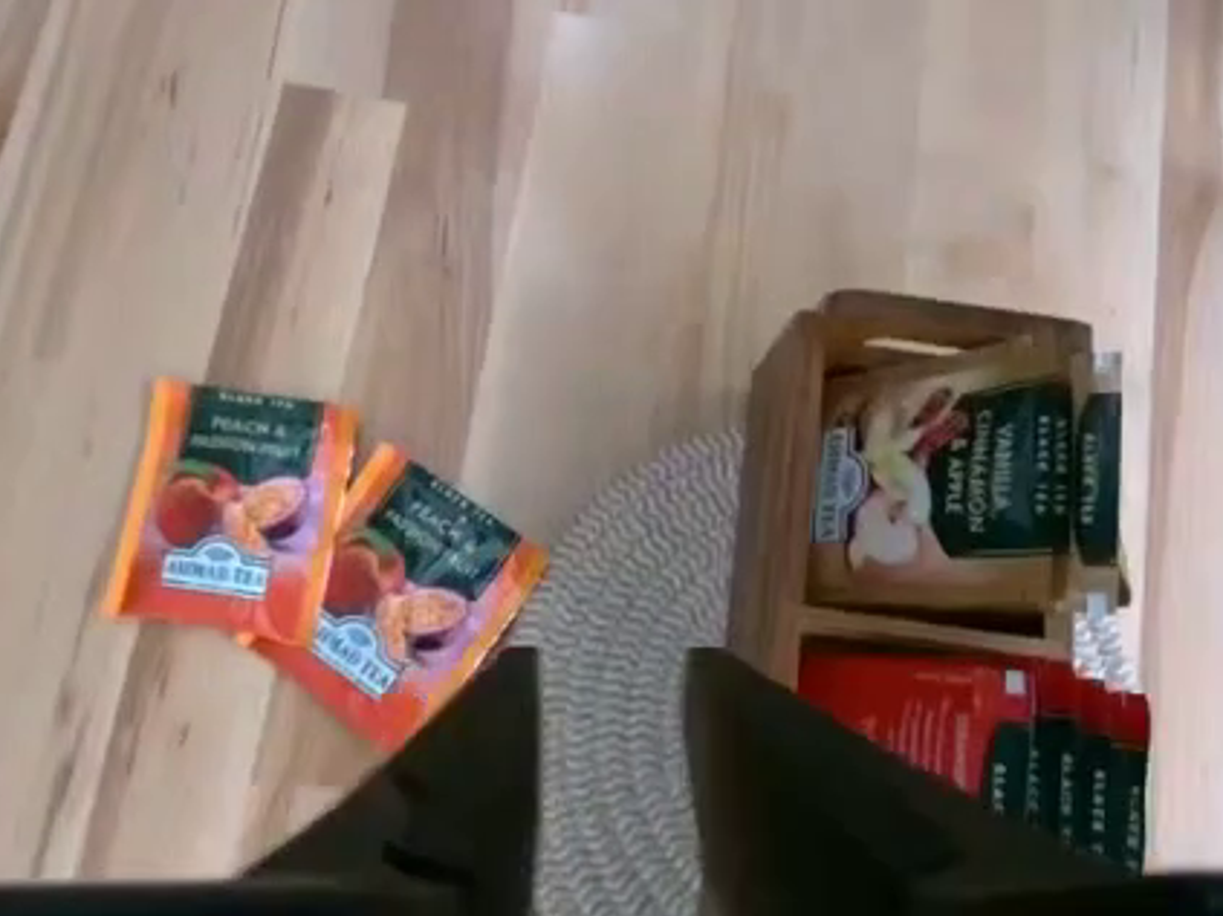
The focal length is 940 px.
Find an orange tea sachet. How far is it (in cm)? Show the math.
Location: (247, 452)
Edges: (207, 623), (256, 394)
Apparent size = sqrt((256 - 207)^2 + (623 - 394)^2) = 234 px
Physical size ≈ 7.4 cm
Distance from the camera = focal length * physical size / apparent size = 940 * 7.4 / 234 = 29.7 cm
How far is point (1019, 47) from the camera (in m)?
0.338
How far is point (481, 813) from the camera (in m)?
0.067
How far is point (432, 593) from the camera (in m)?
0.286
